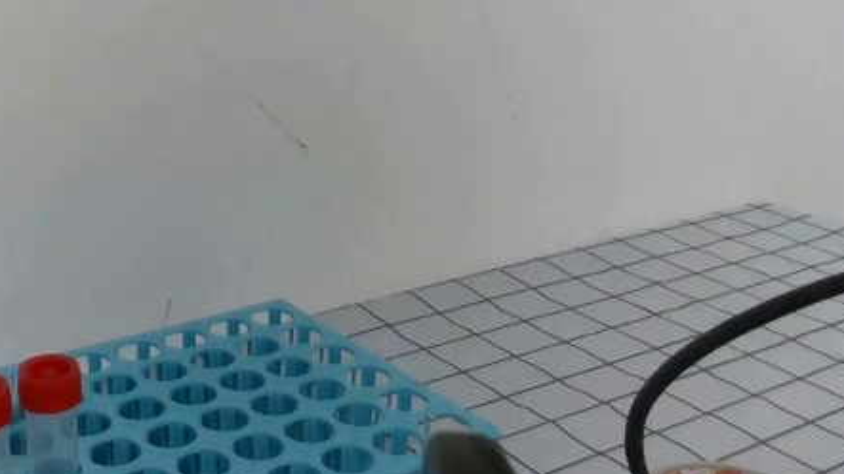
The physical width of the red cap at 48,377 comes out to 2.9 cm.
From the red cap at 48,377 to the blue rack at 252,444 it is 12.2 cm.
